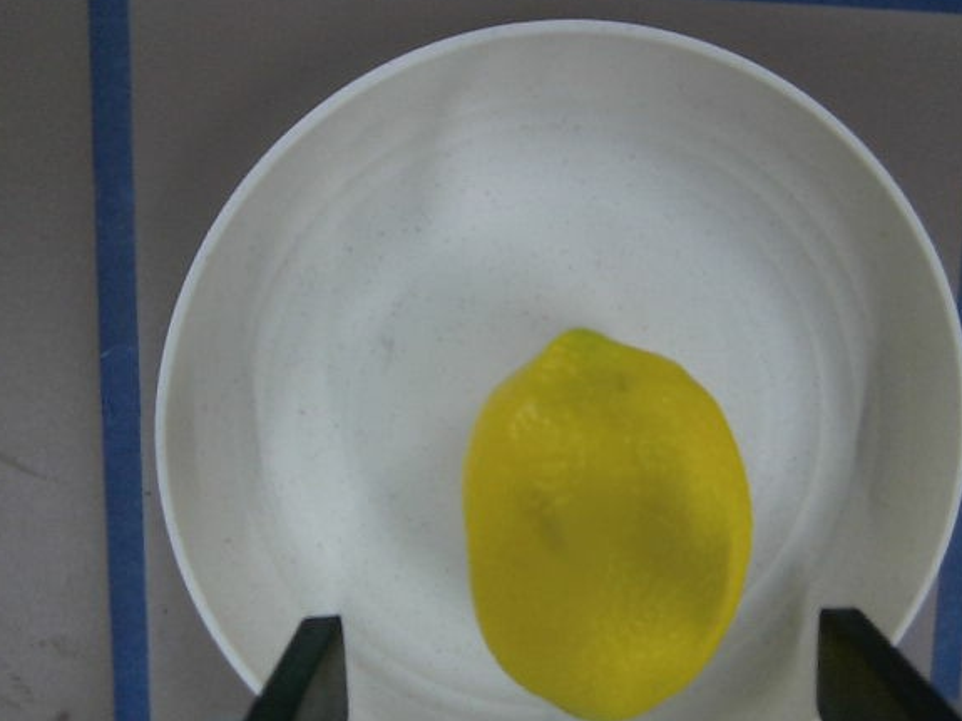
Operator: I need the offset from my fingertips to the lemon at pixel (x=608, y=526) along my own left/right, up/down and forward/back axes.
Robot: 0.005 m right, 0.025 m up and 0.009 m back.
